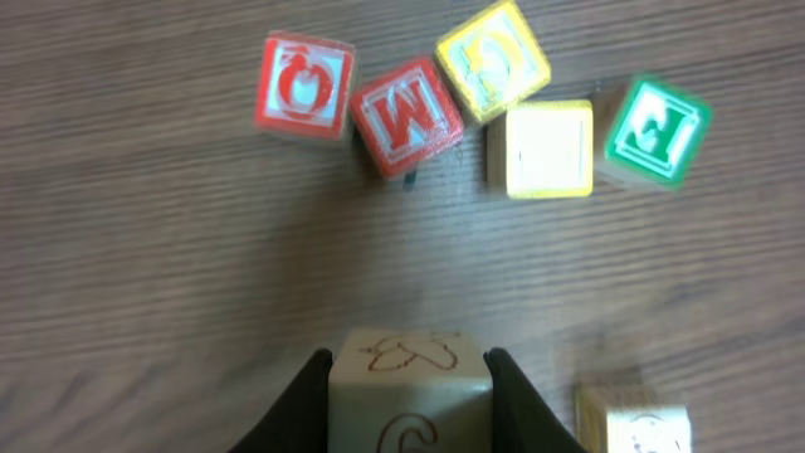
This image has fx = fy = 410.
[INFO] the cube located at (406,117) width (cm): 3.1
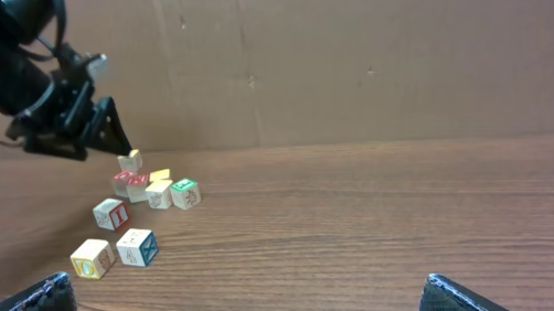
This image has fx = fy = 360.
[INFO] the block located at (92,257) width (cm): 4.8
